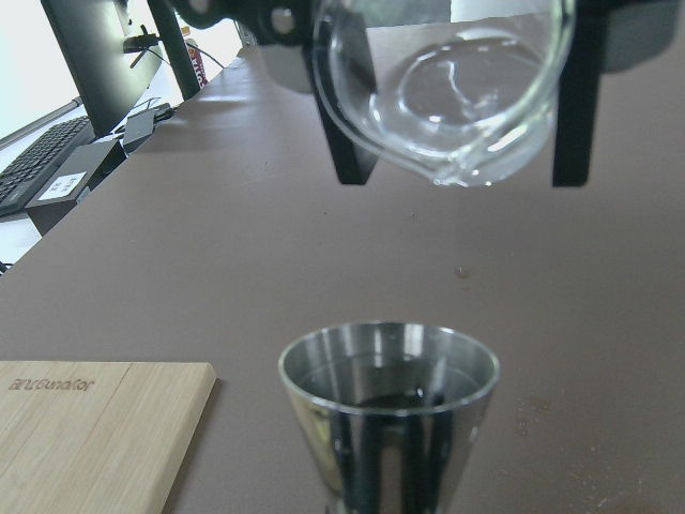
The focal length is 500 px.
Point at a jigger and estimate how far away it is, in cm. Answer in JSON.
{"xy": [389, 395], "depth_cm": 12.7}
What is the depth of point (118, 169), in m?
0.723
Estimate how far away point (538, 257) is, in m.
0.426
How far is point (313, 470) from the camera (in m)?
0.302
